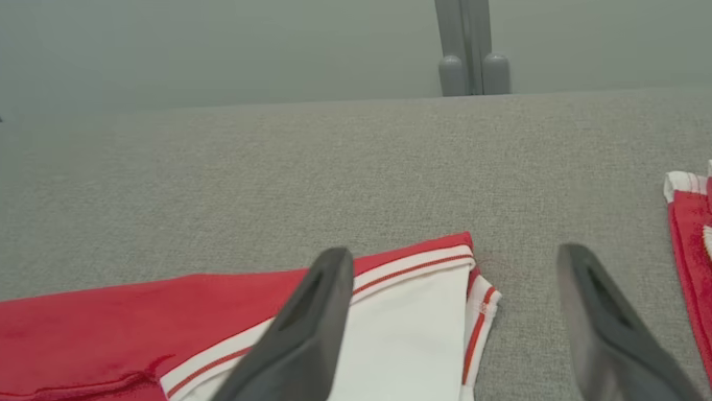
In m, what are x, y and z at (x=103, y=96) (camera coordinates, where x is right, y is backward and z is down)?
(-0.475, -1.066, -0.196)

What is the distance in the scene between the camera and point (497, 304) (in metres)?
0.259

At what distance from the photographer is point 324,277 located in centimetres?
9.8

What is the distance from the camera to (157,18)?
90.9 centimetres

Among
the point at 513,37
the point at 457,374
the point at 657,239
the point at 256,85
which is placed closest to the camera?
the point at 457,374

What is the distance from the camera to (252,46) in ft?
2.915

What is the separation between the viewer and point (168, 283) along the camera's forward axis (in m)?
0.316

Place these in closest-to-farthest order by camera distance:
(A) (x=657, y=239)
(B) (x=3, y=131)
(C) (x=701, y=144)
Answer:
(A) (x=657, y=239) < (C) (x=701, y=144) < (B) (x=3, y=131)

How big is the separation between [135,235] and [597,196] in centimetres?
31.1

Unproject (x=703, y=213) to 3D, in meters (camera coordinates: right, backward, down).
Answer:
(0.194, -0.263, 0.007)

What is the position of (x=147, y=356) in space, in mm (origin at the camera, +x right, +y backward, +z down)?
(-105, -276, 80)

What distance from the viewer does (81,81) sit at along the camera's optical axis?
1057 millimetres

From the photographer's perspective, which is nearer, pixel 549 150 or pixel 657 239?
pixel 657 239

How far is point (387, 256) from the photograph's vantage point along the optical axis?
0.281 m

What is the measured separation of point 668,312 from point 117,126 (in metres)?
0.512

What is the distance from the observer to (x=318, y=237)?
1.083 ft

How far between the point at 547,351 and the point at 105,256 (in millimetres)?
294

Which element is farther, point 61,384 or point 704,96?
point 704,96

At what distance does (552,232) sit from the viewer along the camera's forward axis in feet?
0.940

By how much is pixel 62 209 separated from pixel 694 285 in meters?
0.442

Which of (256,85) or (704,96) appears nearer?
(704,96)

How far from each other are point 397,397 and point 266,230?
162 mm

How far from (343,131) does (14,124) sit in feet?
1.347
